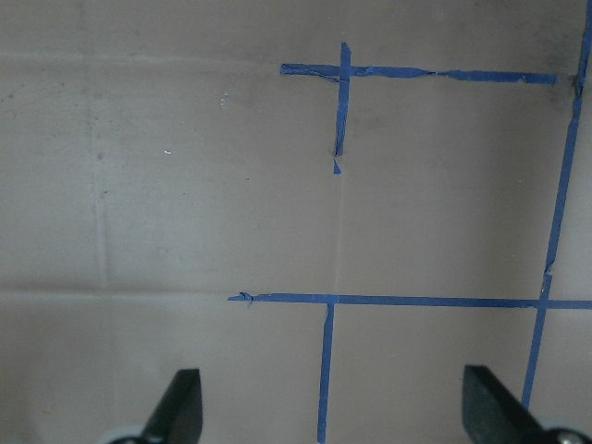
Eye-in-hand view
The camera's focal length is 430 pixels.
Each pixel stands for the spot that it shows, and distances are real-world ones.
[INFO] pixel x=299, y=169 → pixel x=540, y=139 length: 25.3 cm
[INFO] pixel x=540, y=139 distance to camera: 44.3 cm
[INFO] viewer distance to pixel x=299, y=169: 44.4 cm
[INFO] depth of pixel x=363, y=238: 46.2 cm
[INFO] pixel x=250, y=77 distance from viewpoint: 42.2 cm
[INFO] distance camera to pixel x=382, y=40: 41.8 cm
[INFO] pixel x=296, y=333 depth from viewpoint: 48.4 cm
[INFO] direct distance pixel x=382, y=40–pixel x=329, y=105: 8.0 cm
